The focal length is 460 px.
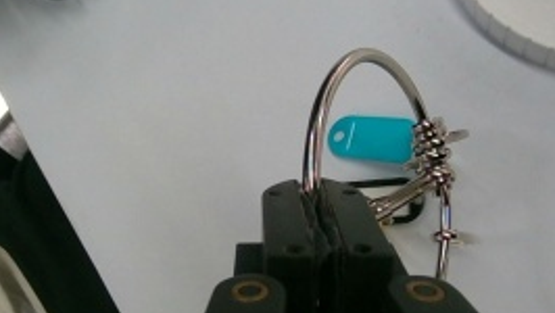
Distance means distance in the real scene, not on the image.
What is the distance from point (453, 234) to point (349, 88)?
0.091 m

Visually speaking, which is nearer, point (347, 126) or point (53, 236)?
point (347, 126)

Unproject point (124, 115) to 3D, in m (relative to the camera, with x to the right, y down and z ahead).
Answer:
(-0.098, -0.026, 0.291)

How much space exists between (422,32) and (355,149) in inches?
2.76

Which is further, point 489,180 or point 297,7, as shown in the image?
point 297,7

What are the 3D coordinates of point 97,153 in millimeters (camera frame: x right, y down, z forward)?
(-116, -2, 292)

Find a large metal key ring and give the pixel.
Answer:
(372, 111)

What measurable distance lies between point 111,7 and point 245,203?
17.9 centimetres

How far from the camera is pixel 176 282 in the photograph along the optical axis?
247mm

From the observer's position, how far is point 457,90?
0.721 ft

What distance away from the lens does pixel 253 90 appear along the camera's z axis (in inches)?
10.27

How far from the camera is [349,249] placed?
77mm

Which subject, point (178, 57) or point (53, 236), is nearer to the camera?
point (178, 57)

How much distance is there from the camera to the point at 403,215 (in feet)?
0.692

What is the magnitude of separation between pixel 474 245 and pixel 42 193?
375 millimetres

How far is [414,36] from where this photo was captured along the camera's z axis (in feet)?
0.772

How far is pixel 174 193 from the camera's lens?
0.860ft

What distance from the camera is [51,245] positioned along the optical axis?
38.4 cm
